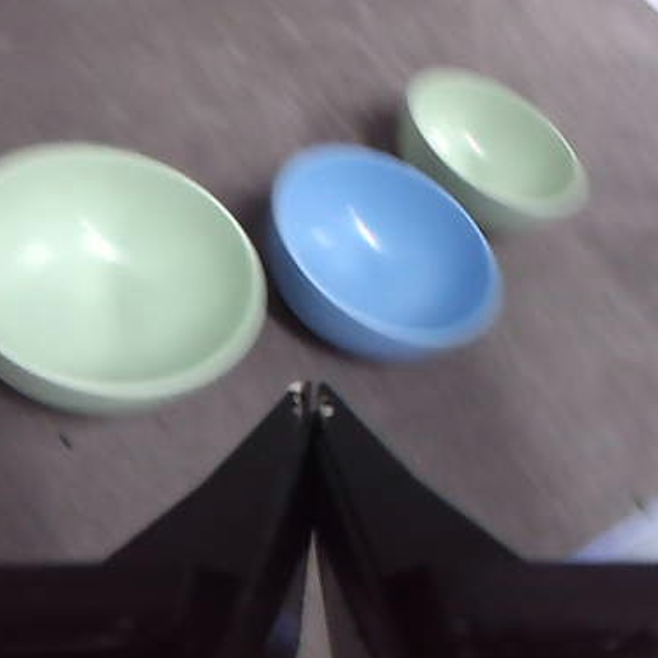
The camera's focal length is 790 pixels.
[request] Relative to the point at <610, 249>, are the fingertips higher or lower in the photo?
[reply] Lower.
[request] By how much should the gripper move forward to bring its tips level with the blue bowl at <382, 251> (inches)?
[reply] 14in.
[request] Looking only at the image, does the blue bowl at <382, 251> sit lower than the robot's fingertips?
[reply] No.
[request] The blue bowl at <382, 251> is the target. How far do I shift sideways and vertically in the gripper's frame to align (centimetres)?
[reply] Right: 4cm / down: 10cm.
